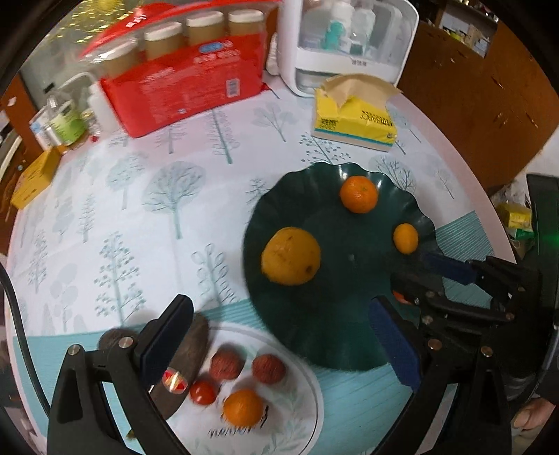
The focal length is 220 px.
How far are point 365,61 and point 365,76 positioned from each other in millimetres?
105

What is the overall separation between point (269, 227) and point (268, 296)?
0.072 metres

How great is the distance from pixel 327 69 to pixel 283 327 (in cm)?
39.9

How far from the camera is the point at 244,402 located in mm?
141

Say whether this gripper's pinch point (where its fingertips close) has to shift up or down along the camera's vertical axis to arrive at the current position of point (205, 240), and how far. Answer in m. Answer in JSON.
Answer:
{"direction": "up", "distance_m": 0.031}

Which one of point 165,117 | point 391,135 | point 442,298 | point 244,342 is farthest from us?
point 165,117

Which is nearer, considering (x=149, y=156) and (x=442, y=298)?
(x=442, y=298)

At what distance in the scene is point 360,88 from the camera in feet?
0.812

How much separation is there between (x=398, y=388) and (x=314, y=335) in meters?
0.133

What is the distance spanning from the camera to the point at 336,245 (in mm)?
233

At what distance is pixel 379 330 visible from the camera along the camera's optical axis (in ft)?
0.299

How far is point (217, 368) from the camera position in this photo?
15.9cm

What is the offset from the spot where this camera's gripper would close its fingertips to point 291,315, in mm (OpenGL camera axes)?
(12, -38, -60)

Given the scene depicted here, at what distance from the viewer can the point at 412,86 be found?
1.300 metres

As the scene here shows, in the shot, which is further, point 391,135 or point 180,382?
point 391,135

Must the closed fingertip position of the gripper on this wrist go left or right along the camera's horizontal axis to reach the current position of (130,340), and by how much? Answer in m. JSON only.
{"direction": "left", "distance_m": 0.061}

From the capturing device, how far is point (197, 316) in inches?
6.45

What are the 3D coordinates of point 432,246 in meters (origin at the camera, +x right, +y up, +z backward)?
(0.192, -0.011, -0.219)

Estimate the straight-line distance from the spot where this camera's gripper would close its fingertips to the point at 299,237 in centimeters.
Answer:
6.7

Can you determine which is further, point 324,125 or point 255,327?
point 324,125

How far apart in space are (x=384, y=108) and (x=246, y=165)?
0.248 metres

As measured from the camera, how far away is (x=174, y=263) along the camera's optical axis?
0.724ft

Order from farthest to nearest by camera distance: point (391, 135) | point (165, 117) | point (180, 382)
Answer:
point (165, 117) > point (391, 135) > point (180, 382)

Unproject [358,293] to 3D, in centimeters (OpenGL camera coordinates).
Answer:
(8.5, -6.0, -21.2)

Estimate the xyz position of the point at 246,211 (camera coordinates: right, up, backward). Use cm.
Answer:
(-3.7, 3.0, -25.1)

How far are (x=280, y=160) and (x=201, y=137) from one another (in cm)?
13.7

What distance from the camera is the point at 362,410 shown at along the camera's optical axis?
0.163m
